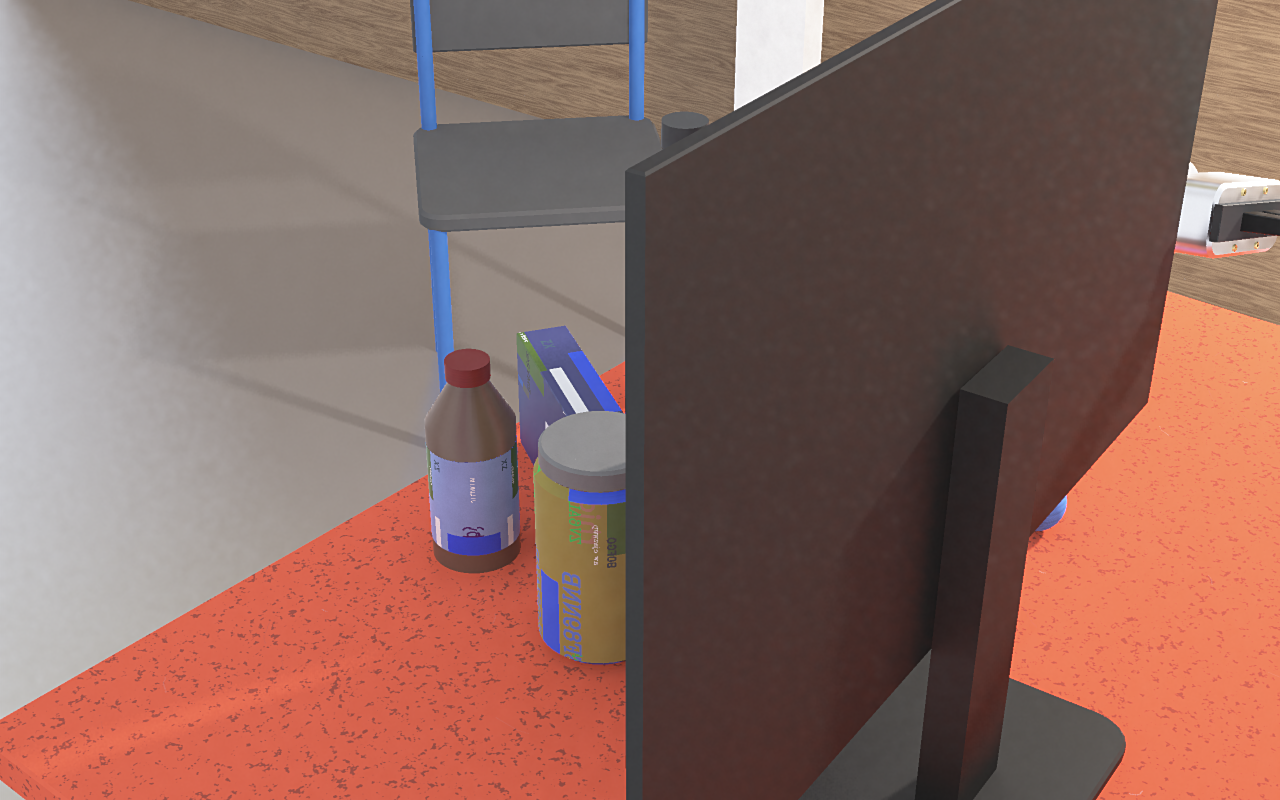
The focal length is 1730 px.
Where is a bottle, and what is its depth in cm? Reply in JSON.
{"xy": [472, 469], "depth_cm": 113.5}
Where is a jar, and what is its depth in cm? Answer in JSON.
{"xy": [582, 536], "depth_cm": 103.8}
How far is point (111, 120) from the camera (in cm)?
442.8
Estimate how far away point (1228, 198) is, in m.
1.11
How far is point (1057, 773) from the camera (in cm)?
99.3
